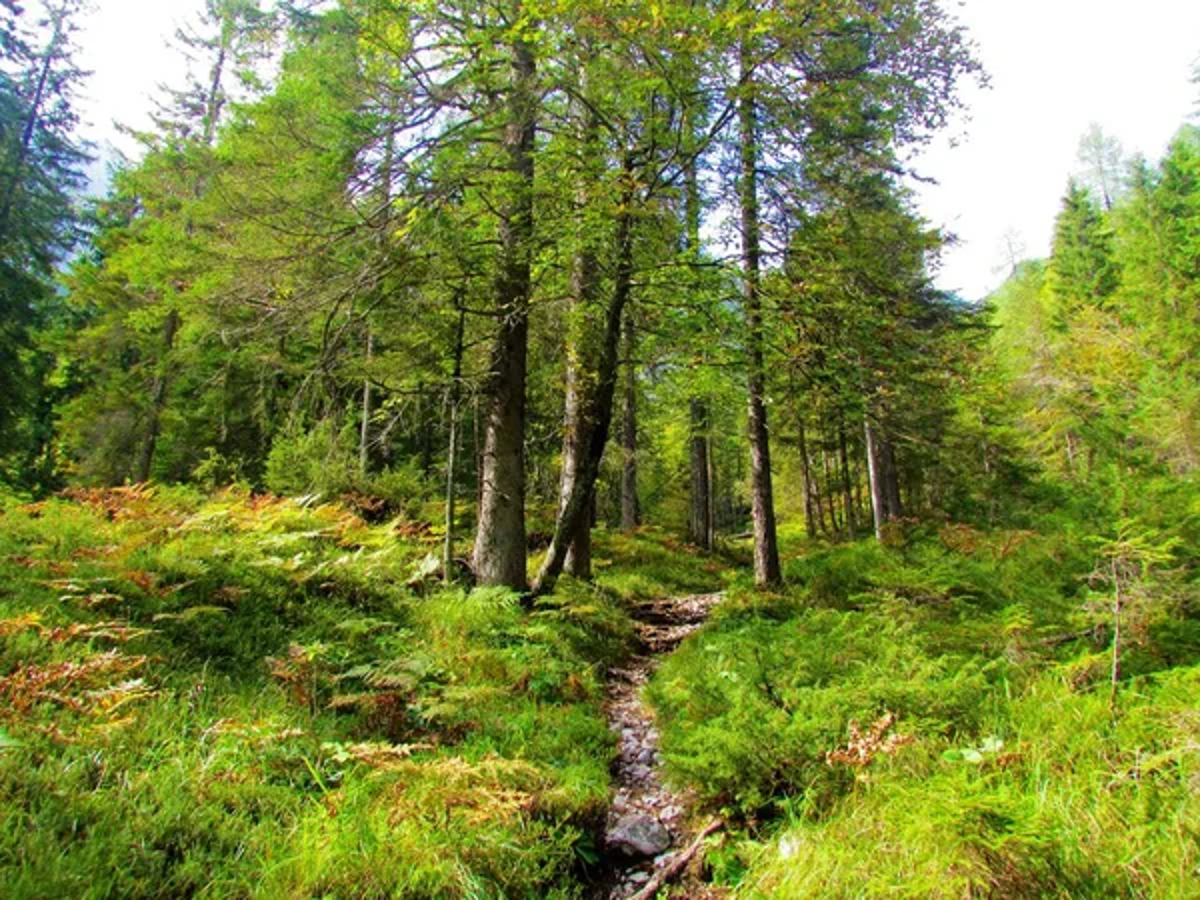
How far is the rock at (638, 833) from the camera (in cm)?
338.0
